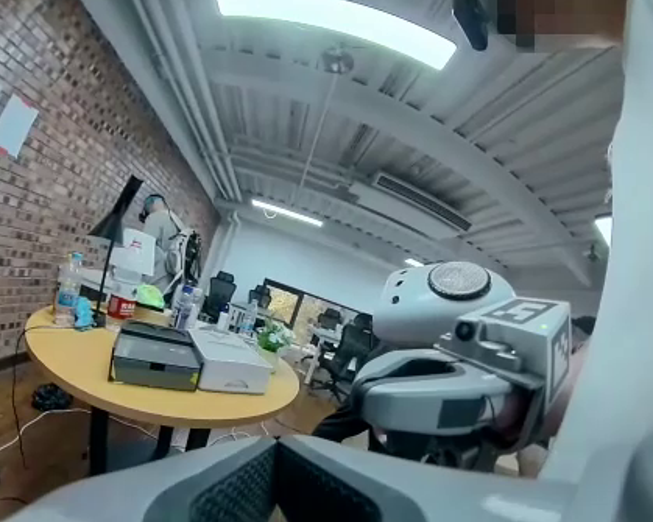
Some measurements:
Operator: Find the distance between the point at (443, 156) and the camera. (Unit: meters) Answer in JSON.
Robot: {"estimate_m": 1.920}
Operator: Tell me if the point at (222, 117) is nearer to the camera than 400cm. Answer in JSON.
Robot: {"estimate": true}
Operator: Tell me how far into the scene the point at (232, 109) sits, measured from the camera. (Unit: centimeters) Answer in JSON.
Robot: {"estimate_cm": 244.3}
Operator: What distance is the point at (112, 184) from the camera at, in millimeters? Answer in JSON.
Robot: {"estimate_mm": 1508}
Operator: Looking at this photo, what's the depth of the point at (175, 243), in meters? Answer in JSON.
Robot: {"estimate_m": 1.541}
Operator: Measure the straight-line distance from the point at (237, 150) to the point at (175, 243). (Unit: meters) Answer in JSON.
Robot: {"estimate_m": 1.840}
